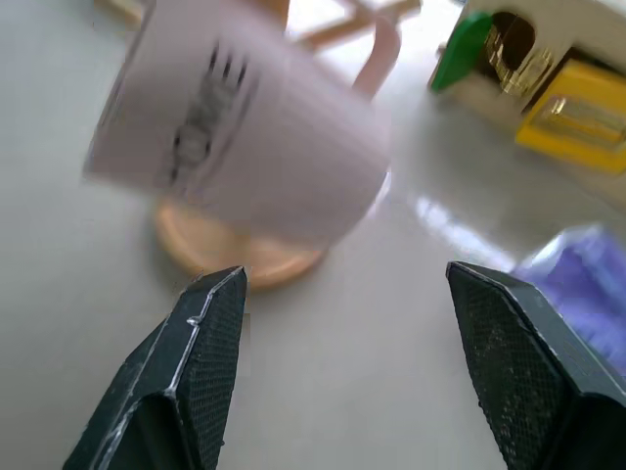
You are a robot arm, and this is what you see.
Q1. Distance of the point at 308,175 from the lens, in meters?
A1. ~0.153 meters

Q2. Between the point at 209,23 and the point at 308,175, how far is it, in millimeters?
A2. ~62 millimeters

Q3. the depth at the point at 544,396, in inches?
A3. ~2.4 inches

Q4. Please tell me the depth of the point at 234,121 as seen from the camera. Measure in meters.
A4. ~0.133 meters

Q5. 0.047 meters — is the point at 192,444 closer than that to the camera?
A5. No

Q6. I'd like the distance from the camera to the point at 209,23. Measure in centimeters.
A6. ~12.4 centimeters

